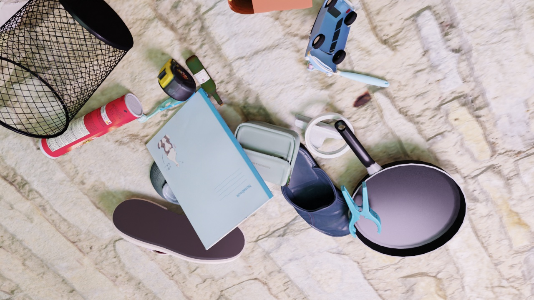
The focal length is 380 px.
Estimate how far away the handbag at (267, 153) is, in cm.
72.7
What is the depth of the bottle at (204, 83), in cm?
71.1
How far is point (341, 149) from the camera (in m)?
0.72
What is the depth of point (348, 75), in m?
0.69
